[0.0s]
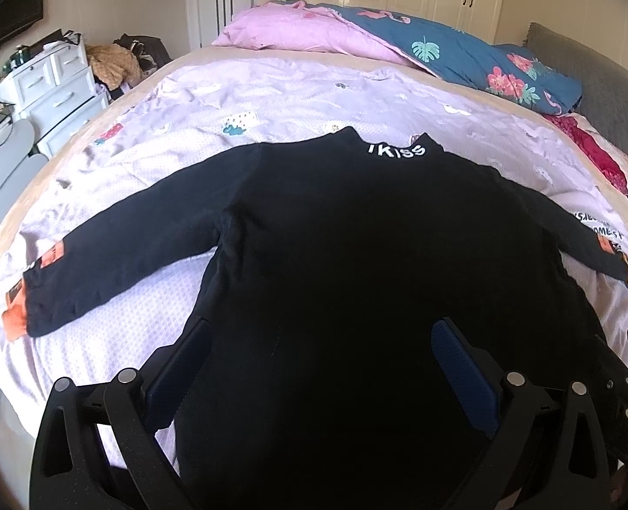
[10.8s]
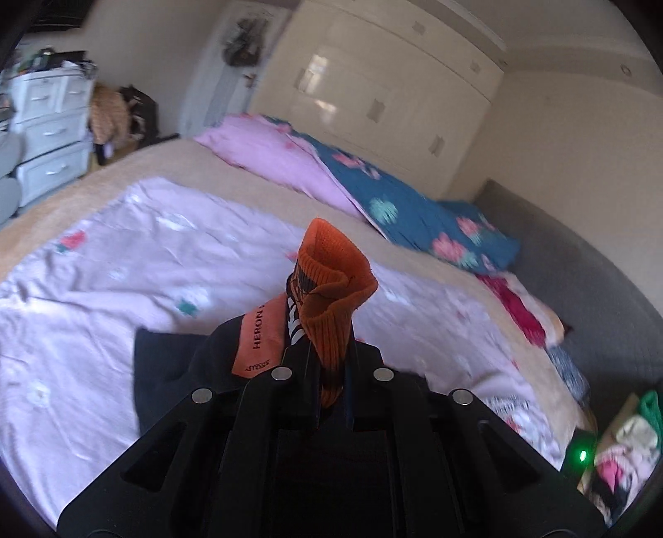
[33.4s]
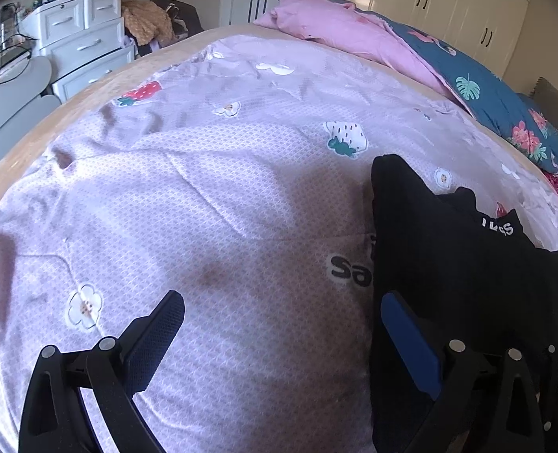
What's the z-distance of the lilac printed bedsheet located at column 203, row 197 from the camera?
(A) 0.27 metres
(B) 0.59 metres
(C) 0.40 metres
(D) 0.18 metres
(D)
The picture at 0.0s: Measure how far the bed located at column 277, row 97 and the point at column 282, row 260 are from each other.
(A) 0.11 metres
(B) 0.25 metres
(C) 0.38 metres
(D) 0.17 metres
(C)
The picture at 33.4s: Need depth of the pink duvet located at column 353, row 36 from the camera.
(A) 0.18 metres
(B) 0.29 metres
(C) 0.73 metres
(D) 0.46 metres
(C)
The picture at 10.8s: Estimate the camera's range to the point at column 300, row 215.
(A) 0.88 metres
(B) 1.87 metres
(A)
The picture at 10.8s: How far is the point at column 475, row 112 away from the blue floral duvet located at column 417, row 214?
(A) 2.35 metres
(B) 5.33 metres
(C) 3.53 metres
(A)
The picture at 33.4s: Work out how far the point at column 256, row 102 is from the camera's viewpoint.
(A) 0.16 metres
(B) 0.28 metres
(B)
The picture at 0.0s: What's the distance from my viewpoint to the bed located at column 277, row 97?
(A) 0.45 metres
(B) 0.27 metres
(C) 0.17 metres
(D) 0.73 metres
(A)
